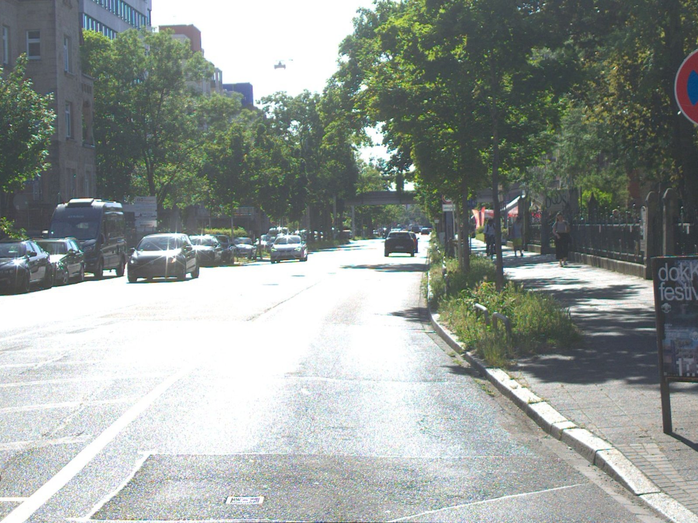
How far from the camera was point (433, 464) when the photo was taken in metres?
10.1

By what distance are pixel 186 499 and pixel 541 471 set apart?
244cm

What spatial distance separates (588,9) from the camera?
26.0 meters

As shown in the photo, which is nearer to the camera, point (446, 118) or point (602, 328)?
point (602, 328)

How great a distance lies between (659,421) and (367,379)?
4711 mm

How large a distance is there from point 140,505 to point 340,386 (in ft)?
20.8

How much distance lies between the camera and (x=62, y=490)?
8.84 meters

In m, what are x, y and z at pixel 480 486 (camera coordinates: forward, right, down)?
(9.23, 0.81, 1.38)

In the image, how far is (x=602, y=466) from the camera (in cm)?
1014

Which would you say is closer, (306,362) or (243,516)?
(243,516)

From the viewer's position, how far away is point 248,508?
332 inches

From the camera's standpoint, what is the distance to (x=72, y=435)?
1118 centimetres

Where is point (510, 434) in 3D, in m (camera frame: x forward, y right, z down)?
(11.80, 1.27, 1.35)

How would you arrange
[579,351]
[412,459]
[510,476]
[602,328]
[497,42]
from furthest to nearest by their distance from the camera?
[497,42] > [602,328] > [579,351] > [412,459] > [510,476]

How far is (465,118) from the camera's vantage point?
1396 inches

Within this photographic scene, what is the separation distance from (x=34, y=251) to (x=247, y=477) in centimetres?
3448

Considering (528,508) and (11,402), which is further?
(11,402)

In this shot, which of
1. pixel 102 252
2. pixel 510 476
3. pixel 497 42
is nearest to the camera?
pixel 510 476

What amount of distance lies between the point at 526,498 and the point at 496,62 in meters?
15.3

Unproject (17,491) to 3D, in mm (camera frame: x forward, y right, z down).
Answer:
(8797, -1956, 1354)

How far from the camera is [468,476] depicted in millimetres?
9615

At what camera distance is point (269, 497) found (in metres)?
8.68

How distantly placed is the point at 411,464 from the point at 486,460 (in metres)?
0.51
